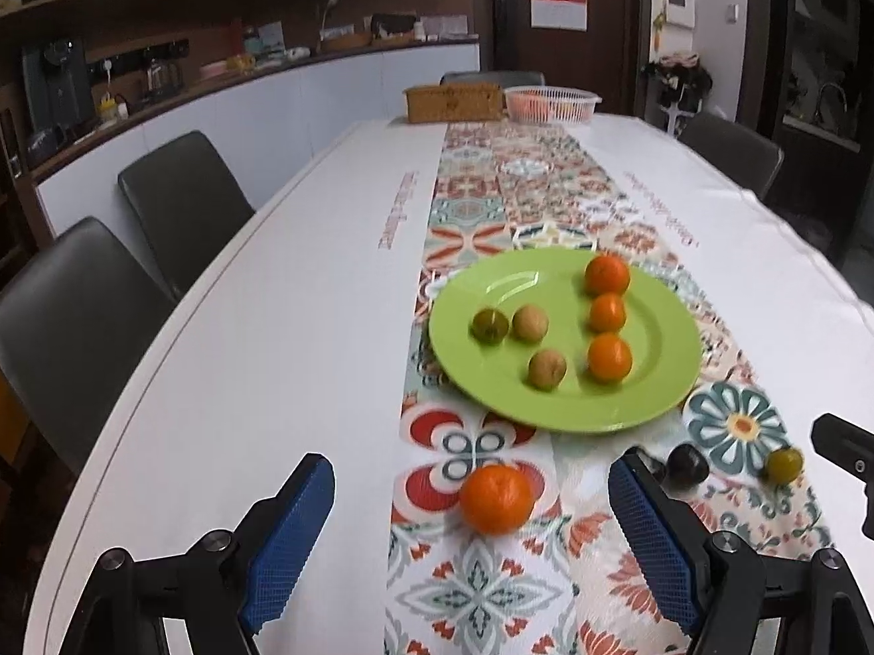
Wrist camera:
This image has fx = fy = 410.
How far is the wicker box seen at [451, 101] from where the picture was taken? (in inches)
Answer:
37 in
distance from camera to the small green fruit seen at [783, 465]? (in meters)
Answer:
0.20 m
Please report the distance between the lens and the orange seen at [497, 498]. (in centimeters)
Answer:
20 cm
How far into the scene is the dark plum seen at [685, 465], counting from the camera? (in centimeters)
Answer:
22 cm
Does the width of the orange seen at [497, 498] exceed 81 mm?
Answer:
No
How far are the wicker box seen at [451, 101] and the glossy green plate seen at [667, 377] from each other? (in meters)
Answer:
0.96 m
